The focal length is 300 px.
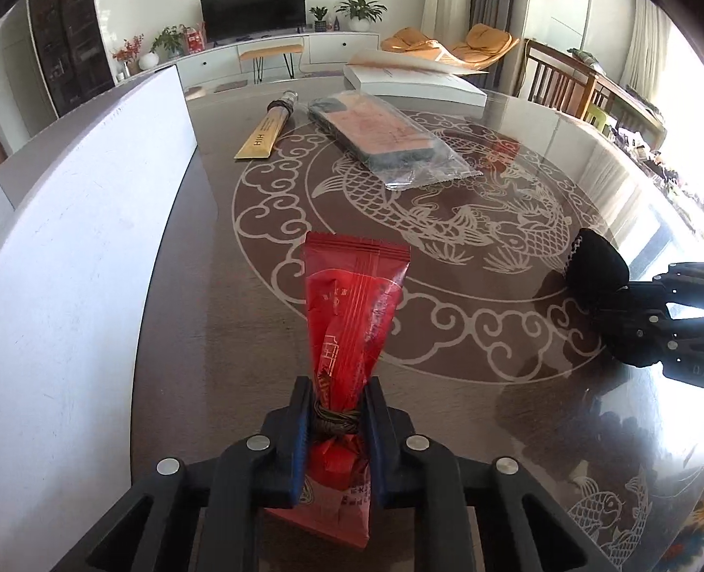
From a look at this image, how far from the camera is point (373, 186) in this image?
219mm

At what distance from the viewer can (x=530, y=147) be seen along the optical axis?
309 millimetres

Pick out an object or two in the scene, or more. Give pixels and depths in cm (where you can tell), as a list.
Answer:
- dark table (225, 353): 13.5 cm
- white box (414, 82): 35.2 cm
- long tan packet (269, 130): 25.6 cm
- white board (51, 266)
- red packet (351, 304): 10.6 cm

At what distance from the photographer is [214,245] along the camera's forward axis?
0.583ft

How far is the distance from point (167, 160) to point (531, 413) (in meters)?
0.30

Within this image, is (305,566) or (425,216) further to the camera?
(425,216)

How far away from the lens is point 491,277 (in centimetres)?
17.2

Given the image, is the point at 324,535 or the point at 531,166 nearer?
the point at 324,535

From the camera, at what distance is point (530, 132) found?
34.9 centimetres

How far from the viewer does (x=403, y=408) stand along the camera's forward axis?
124 mm

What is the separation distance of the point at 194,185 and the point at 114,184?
106 millimetres

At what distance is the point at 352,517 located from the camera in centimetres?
8.2

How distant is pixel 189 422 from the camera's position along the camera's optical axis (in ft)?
0.37

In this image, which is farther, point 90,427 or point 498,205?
point 498,205

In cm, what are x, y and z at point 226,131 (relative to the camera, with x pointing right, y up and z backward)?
(-13.9, 17.9, -28.4)

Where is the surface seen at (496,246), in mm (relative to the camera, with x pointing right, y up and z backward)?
(100, 28, -188)

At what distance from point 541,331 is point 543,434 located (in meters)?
0.06

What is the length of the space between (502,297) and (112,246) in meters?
0.22
